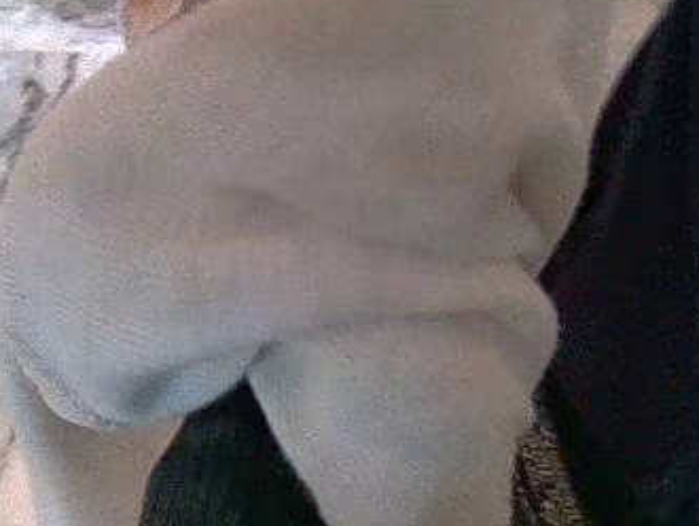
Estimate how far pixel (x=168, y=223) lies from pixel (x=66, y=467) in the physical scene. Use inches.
About 2.1 inches.
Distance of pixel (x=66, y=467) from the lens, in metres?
Around 0.101 metres.
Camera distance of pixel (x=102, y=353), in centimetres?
6.4 centimetres.
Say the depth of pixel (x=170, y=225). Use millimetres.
Depth: 60 millimetres.
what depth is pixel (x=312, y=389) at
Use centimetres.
I'd say 6.0 centimetres.
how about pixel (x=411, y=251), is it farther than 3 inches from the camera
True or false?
false
